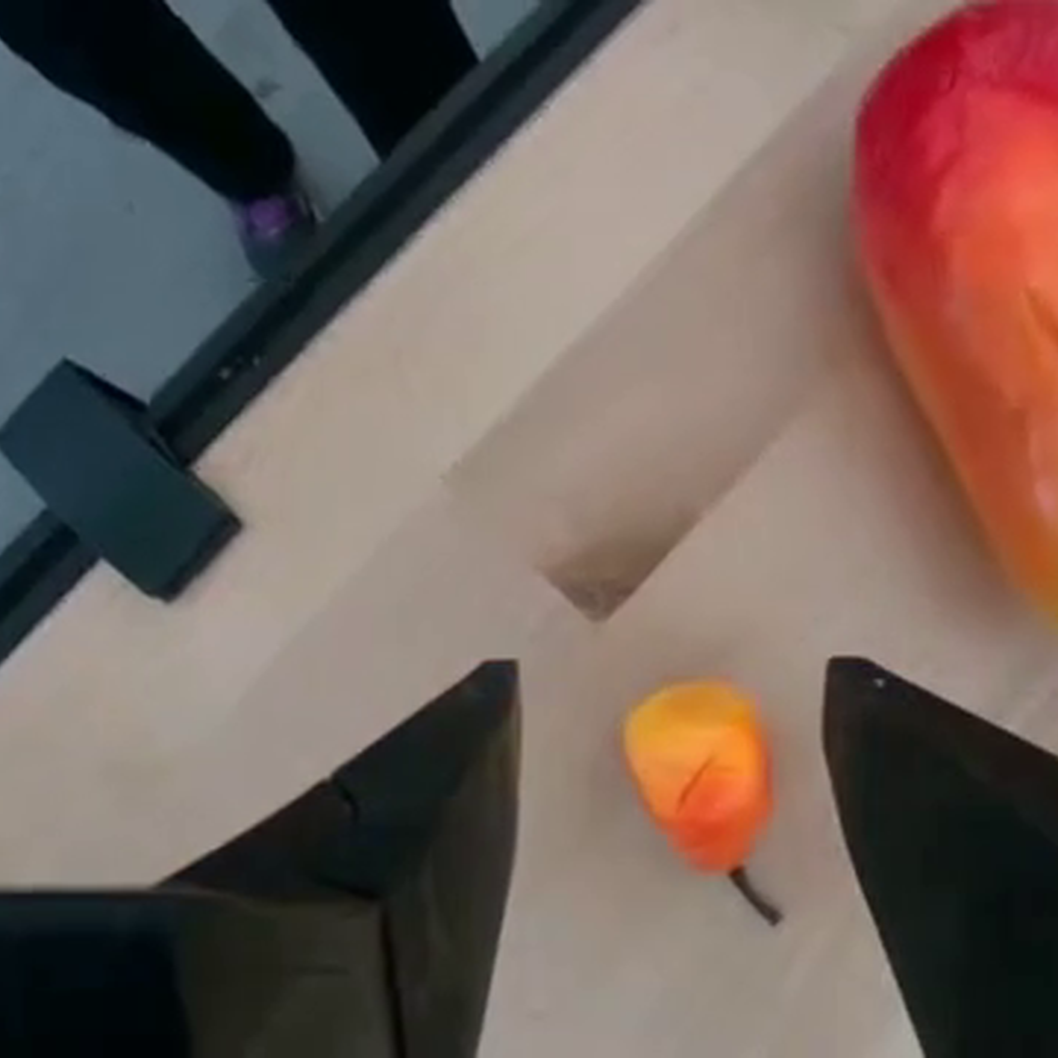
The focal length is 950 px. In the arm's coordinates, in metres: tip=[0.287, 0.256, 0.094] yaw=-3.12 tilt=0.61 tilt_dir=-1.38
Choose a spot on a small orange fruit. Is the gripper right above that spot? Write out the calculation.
Small orange fruit: pixel (697, 771)
Spot straight below the gripper: (678, 719)
Gap right in the picture: about 0.004 m
Gap up in the picture: about -0.010 m
Picture right, in the arm's axes = (cos(yaw), sin(yaw)) = (cos(-3.12), sin(-3.12)) = (-1.000, -0.022)
Picture up, in the arm's axes = (-sin(yaw), cos(yaw)) = (0.022, -1.000)
Move = gap right * picture right + gap up * picture up = 0.004 * (-1.000, -0.022) + (-0.010) * (0.022, -1.000) = (-0.004, 0.010) m
Goal = tip + move = (0.287, 0.256) + (-0.004, 0.010) = (0.283, 0.266) m
Distance to move = sqrt((-0.004)^2 + 0.010^2) = 0.011 m
Lined up (within 0.02 m)? 0.011 < 0.02, so yes
